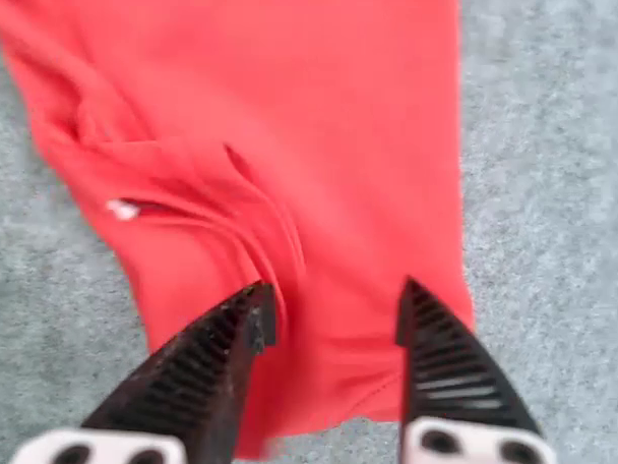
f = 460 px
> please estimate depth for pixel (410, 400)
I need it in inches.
about 3.4 in
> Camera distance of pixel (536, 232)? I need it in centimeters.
about 20.5 cm
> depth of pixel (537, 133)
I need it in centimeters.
about 18.4 cm
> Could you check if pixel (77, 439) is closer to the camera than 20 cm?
yes
